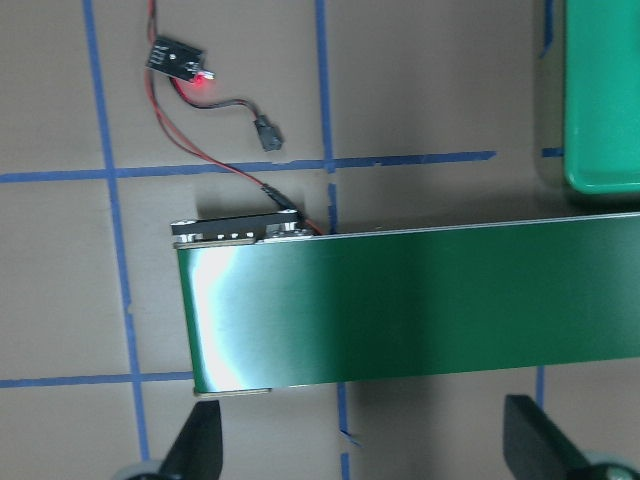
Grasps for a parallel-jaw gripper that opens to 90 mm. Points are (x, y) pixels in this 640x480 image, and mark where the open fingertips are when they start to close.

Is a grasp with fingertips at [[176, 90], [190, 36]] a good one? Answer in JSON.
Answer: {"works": true}

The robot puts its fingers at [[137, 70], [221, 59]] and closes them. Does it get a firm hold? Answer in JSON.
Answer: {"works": true}

